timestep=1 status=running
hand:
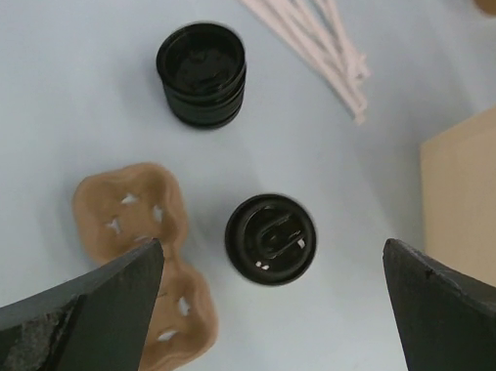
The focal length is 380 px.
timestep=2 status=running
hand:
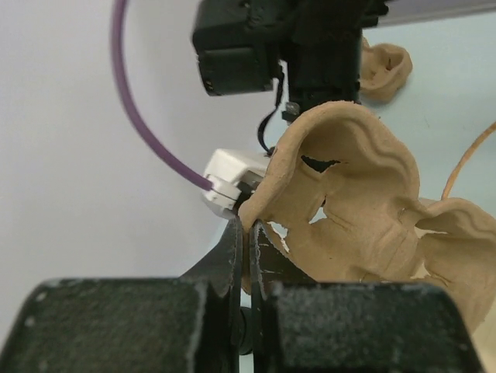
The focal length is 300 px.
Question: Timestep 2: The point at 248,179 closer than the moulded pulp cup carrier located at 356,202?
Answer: no

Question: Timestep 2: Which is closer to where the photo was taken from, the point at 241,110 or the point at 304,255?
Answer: the point at 304,255

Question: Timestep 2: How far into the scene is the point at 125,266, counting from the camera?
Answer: around 66.8 centimeters

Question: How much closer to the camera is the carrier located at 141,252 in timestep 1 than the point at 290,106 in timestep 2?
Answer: 11.4 centimeters

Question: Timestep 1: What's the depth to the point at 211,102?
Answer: around 40.2 centimeters

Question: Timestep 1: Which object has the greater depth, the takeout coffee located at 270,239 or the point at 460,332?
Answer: the takeout coffee located at 270,239

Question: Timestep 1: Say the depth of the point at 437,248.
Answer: around 45.4 centimeters

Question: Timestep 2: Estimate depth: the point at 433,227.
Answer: around 19.5 centimeters

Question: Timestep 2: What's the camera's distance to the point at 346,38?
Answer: around 19.4 centimeters

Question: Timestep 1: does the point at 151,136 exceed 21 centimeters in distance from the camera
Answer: yes

